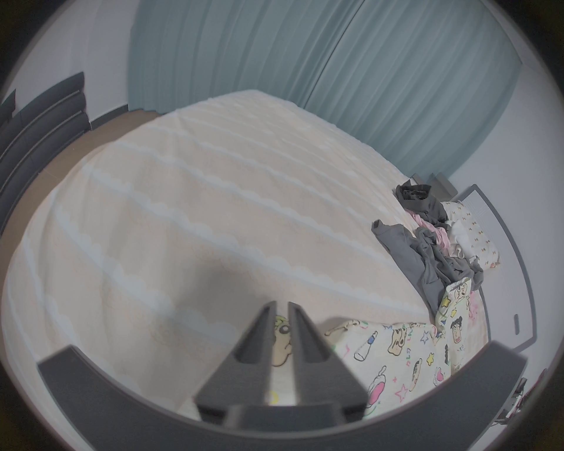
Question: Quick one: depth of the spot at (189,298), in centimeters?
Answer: ~10.5 centimeters

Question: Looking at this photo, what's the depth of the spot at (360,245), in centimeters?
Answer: ~22.1 centimeters

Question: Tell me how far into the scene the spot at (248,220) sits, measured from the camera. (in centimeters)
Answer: ~17.3 centimeters

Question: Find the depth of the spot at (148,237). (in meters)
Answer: ~0.116 meters

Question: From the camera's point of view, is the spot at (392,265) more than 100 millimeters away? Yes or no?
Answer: yes

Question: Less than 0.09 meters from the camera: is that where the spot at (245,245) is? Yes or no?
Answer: no

